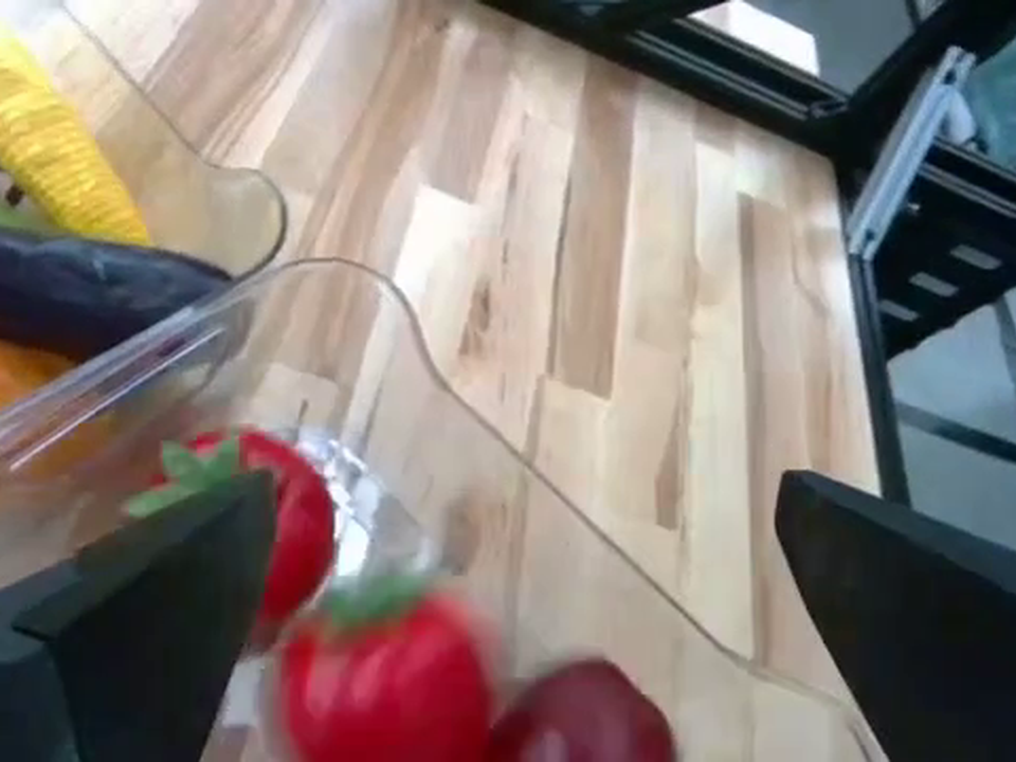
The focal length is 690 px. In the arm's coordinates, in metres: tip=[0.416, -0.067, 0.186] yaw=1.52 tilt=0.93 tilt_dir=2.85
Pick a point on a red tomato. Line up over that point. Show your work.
Red tomato: at (386, 680)
Where the gripper would land: (381, 649)
Offset right in the picture: about 0.002 m
Offset up in the picture: about -0.009 m
Picture right, in the arm's axes = (cos(yaw), sin(yaw)) = (cos(1.52), sin(1.52)) = (0.051, 0.999)
Picture up, in the arm's axes = (-sin(yaw), cos(yaw)) = (-0.999, 0.051)
Move = offset right * picture right + offset up * picture up = 0.002 * (0.051, 0.999) + (-0.009) * (-0.999, 0.051) = (0.009, 0.002) m
Target = tip + move = (0.416, -0.067) + (0.009, 0.002) = (0.425, -0.065) m
Distance to move = sqrt(0.009^2 + 0.002^2) = 0.009 m
Already lined up (within 0.02 m)? 0.009 < 0.02, so yes
